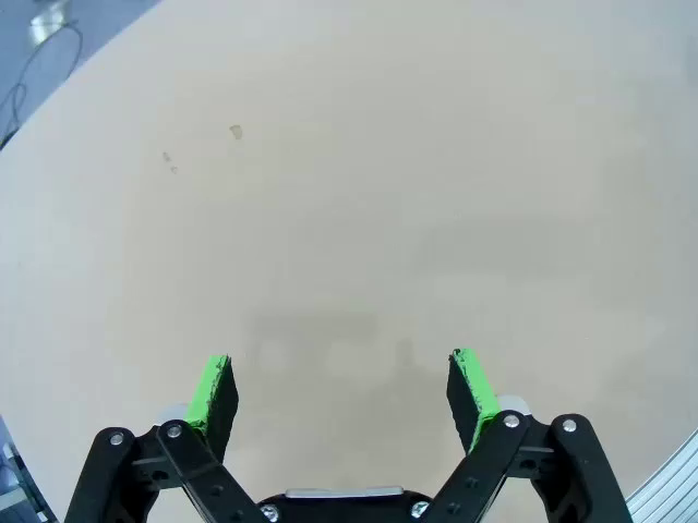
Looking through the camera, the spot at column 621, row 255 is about 23.6cm away.
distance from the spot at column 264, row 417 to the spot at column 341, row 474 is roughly 6.5cm
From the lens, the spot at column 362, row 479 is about 24.0cm away.
